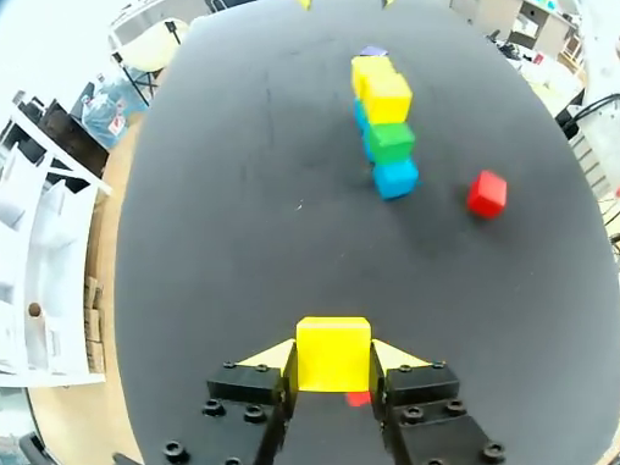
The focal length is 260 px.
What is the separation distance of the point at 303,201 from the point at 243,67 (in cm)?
27.7

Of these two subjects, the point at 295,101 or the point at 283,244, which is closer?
the point at 283,244

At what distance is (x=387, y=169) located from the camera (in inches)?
8.30

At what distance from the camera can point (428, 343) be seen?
0.187 metres

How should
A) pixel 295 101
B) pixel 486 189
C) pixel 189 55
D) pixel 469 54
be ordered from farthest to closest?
pixel 189 55
pixel 469 54
pixel 295 101
pixel 486 189

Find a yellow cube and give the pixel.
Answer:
(333,352)

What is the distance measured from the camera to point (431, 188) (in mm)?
235

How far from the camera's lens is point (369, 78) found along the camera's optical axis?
178 mm

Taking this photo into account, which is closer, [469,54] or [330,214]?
[330,214]

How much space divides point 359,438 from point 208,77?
52.0cm

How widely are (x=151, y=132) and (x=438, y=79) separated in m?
0.434

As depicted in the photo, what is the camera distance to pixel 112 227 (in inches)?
47.41

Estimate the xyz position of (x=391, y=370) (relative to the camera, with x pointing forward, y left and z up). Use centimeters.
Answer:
(7.8, -2.8, -4.9)

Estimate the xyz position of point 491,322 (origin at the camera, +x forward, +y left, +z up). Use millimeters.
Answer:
(183, -166, -82)

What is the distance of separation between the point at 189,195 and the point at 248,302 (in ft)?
0.458

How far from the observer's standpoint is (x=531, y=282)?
0.187 m

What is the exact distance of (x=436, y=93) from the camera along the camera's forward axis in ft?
0.923

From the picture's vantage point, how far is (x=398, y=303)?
203 millimetres
